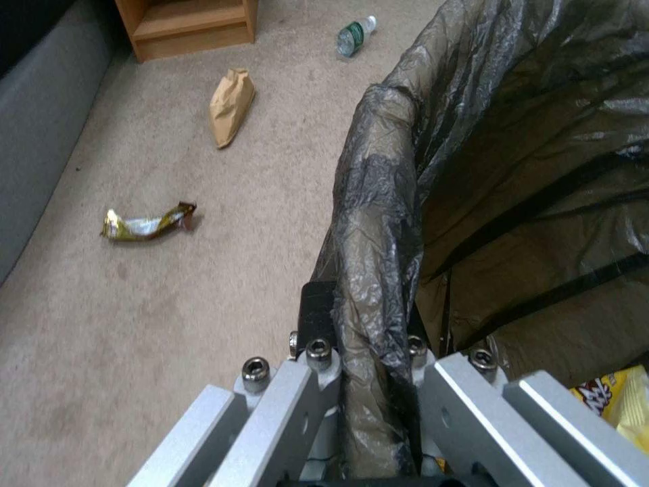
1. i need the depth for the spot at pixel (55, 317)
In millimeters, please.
572 millimeters
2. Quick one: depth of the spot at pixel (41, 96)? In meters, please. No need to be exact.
0.74 meters
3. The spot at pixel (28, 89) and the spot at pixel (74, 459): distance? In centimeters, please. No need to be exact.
61 centimeters
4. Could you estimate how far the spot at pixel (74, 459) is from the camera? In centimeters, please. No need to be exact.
45 centimeters
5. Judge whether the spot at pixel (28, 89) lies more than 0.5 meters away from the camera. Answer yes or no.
Yes
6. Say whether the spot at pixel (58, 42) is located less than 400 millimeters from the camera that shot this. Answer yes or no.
No
